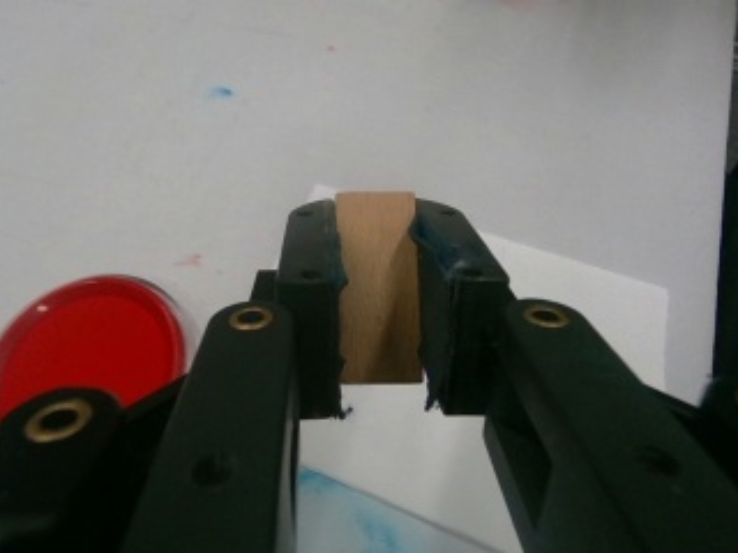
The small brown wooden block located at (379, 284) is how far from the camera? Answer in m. 0.102 metres
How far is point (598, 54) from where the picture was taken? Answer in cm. 23.9 centimetres
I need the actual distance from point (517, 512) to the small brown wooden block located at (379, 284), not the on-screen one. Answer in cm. 4.8 centimetres
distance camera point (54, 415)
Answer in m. 0.060 metres
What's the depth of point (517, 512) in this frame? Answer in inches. 2.9 inches
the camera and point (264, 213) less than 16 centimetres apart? no
